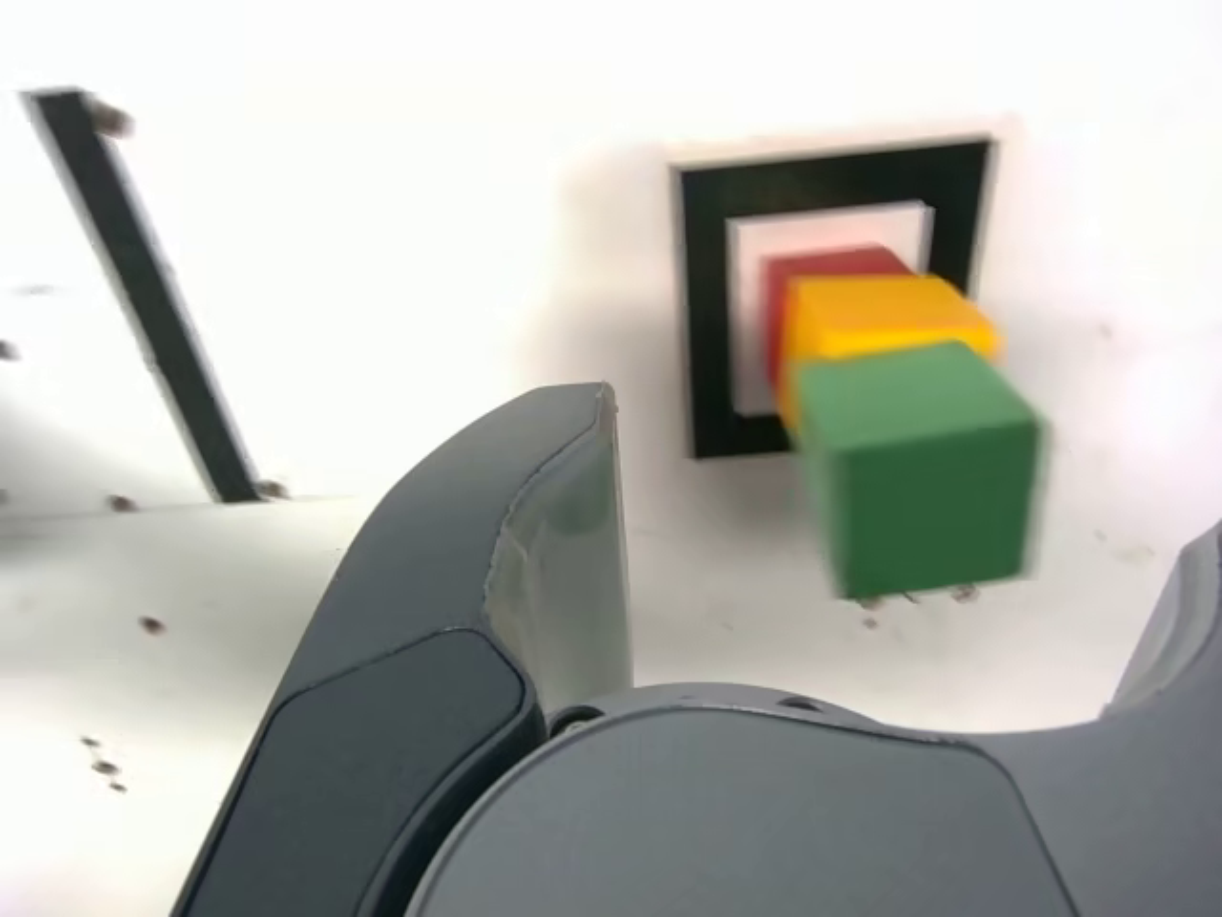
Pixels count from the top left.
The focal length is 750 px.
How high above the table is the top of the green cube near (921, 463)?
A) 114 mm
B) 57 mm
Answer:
A)
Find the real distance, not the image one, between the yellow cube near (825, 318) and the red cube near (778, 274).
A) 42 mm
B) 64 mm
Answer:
B)
